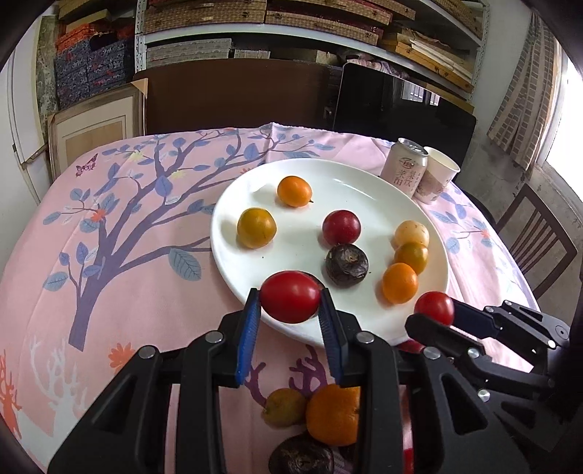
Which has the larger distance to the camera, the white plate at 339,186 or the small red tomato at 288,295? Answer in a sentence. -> Of the white plate at 339,186 and the small red tomato at 288,295, the more remote from the camera is the white plate.
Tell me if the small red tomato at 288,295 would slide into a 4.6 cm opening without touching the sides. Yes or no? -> yes
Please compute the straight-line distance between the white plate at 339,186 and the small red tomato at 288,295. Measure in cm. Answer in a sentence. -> distance from the white plate at 339,186 to the small red tomato at 288,295 is roughly 23.1 cm
